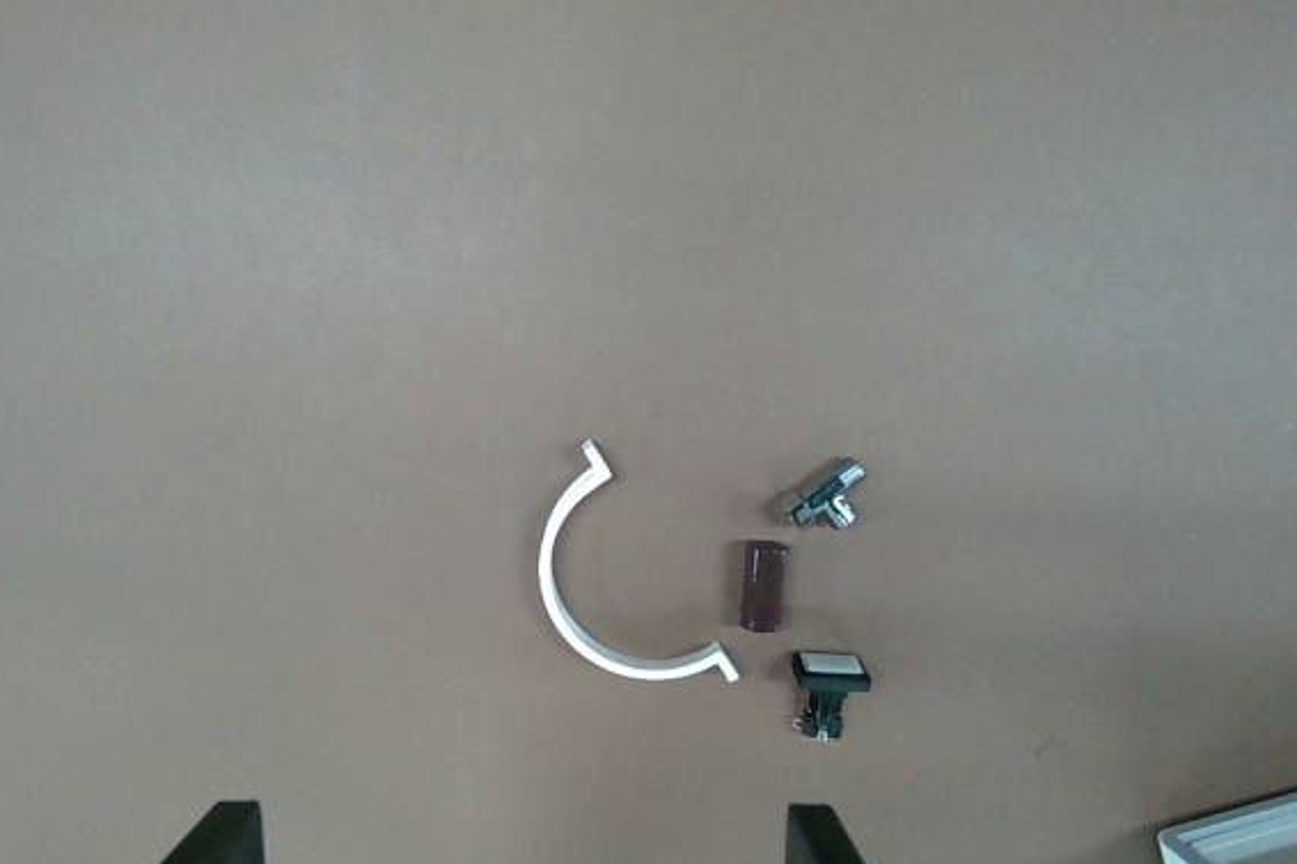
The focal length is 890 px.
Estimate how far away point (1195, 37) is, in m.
0.567
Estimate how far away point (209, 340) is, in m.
0.623
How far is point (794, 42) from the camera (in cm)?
57.4
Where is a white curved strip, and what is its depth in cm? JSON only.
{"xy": [693, 663], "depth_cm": 63.4}
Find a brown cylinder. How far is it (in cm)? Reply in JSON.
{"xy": [764, 576], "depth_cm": 61.7}
